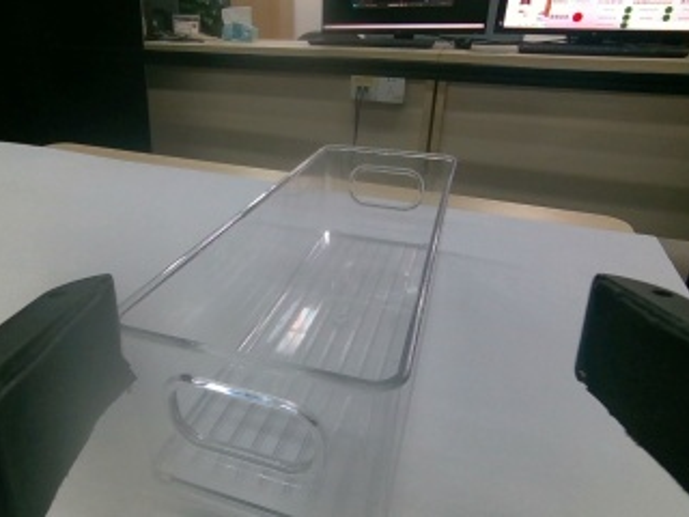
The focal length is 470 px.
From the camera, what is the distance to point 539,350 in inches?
10.56

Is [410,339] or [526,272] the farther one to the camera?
[526,272]

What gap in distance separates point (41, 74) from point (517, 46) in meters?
1.506

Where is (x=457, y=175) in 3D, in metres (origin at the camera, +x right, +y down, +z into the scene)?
(0.366, -0.272, 1.566)

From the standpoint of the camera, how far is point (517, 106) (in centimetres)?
143.1

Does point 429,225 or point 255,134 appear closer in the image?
point 429,225

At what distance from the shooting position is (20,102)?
1.326 m

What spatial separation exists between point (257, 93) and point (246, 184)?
4.005 feet

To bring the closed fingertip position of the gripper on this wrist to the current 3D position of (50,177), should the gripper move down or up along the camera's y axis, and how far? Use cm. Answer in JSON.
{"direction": "up", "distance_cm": 9.7}

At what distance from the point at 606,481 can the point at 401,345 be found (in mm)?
108

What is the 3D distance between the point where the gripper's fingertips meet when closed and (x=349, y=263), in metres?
0.233

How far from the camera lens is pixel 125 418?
205mm

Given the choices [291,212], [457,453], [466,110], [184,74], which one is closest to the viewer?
[457,453]

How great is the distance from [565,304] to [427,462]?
16.7 centimetres

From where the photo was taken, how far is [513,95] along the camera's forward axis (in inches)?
55.92

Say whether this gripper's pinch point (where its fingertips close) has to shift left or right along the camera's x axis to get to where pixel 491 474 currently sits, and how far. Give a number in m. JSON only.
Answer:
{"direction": "right", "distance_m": 0.060}

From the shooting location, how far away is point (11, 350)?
58 millimetres

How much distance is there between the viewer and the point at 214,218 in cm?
41.1

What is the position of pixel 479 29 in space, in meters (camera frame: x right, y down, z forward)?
(0.461, -0.791, 1.647)

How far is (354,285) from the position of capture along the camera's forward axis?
1.048ft

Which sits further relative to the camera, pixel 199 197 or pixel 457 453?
pixel 199 197

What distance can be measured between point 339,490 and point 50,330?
11.8 cm

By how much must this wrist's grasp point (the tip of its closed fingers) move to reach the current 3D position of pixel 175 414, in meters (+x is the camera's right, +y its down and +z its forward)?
(-0.056, 0.046, 0.039)

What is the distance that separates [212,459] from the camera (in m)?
0.174

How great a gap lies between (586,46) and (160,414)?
1743 millimetres

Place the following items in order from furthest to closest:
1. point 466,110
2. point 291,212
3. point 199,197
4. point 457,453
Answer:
1. point 466,110
2. point 199,197
3. point 291,212
4. point 457,453

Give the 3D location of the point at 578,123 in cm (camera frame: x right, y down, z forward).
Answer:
(67.4, -39.1, 141.1)
